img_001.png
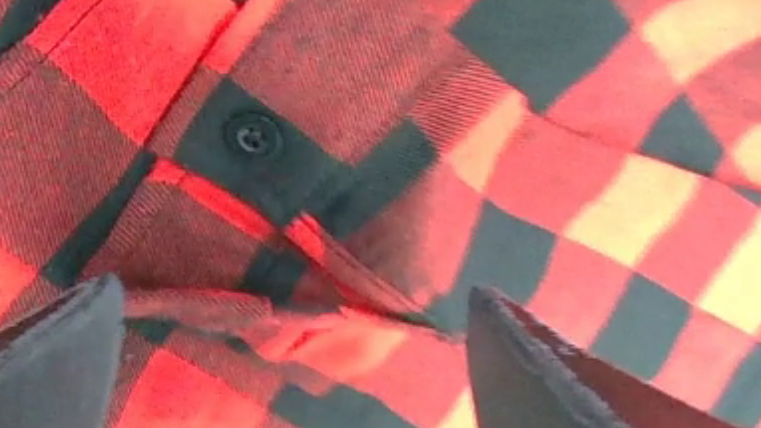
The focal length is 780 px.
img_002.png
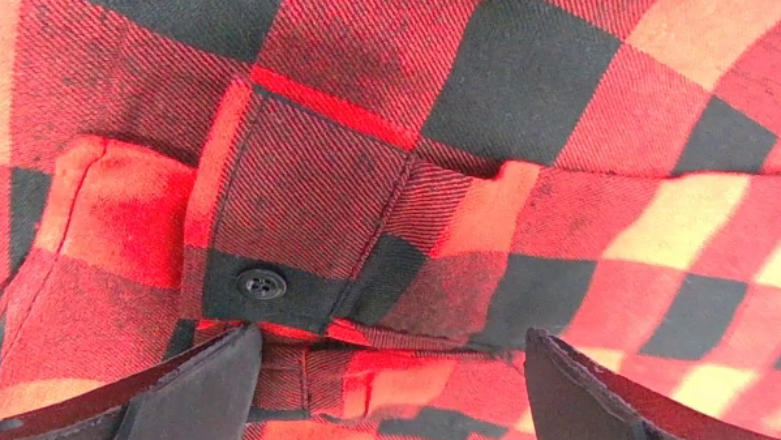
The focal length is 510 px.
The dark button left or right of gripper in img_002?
left
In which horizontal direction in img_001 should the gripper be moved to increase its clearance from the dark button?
right
